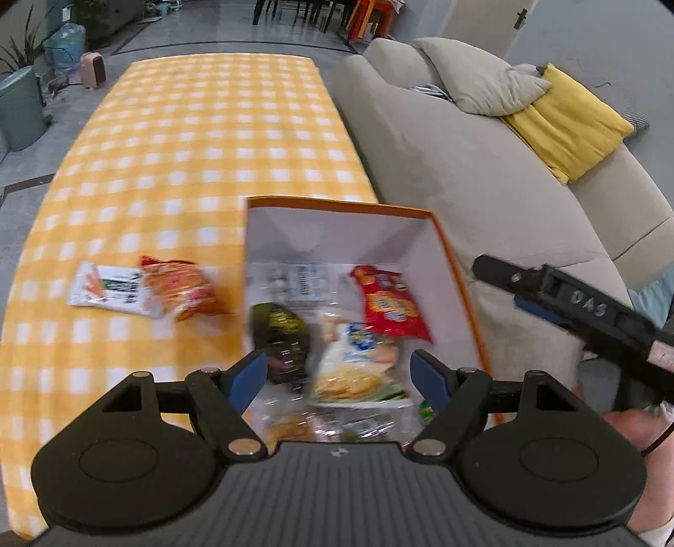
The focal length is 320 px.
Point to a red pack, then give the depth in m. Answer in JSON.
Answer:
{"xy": [390, 305], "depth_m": 0.348}

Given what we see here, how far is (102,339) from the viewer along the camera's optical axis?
0.275 metres

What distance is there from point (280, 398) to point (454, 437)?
0.246 metres

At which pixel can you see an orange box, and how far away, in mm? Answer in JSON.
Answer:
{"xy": [441, 280], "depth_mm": 323}

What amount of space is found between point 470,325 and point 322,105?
595 mm

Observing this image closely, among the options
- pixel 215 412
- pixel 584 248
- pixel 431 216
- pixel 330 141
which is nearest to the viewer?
pixel 215 412

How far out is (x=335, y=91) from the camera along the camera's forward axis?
3.400 ft

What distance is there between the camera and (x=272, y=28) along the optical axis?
7.291 ft

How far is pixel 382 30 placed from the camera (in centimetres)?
203.0

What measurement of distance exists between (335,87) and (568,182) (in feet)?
2.977

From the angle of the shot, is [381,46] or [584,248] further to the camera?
[381,46]

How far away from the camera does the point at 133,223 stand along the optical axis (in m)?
0.361

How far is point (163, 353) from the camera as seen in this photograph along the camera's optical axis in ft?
0.954

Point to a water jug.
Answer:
(65,46)

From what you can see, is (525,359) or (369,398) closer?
(369,398)

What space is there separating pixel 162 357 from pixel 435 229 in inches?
12.90

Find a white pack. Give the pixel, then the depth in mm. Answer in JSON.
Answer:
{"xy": [105, 288], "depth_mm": 296}

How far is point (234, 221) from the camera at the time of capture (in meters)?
0.404

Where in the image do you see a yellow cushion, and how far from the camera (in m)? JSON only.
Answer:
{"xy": [565, 122], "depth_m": 0.727}

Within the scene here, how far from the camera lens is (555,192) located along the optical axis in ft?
2.359

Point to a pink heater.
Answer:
(94, 70)

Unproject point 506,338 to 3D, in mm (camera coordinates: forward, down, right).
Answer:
(470, 97, 284)

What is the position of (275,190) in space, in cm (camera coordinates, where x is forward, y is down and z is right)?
(45.3, -13.6, -9.4)
